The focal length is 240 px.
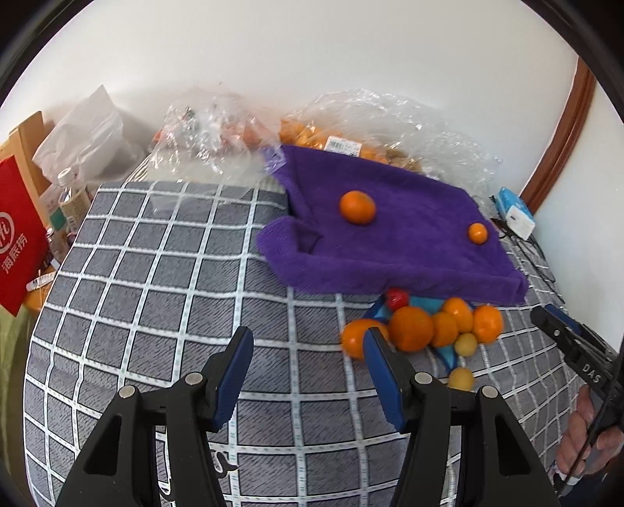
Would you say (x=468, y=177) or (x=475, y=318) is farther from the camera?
(x=468, y=177)

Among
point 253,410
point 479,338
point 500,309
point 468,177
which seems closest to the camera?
point 253,410

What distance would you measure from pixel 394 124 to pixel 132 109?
0.56 metres

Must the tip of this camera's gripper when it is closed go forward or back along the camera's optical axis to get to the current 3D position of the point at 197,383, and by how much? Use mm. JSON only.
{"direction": "back", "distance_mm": 62}

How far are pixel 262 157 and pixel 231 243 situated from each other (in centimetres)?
13.3

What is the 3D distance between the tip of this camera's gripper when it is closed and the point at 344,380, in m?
0.06

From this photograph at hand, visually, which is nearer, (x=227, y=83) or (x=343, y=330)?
(x=343, y=330)

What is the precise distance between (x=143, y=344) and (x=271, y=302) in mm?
109

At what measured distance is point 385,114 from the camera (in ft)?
1.10

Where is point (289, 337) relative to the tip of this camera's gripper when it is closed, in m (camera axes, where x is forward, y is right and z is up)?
(0.044, -0.014, -0.015)

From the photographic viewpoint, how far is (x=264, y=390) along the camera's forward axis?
147mm

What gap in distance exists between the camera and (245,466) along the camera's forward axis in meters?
0.11

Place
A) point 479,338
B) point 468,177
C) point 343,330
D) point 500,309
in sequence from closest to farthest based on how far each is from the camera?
point 343,330 → point 479,338 → point 500,309 → point 468,177

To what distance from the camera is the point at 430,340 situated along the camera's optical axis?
18.1 cm

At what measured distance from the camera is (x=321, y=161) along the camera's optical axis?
30.6cm

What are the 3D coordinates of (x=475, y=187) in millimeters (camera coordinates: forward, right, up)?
(419, 375, 189)

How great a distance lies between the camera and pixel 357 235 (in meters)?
0.26

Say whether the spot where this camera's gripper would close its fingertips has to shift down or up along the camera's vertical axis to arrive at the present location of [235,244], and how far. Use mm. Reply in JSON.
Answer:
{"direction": "up", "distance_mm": 60}

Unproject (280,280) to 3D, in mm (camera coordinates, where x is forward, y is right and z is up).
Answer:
(203, -23, -8)

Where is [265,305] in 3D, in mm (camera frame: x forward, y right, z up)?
(186, -34, -27)

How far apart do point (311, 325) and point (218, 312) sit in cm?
7.5

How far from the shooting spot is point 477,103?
336 mm

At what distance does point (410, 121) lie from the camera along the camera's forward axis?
1.031ft

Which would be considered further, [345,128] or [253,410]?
[345,128]

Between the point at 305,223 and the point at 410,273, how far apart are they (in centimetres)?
10.7

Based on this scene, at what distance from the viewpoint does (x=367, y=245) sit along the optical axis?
0.25 metres

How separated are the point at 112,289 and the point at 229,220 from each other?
0.450 feet
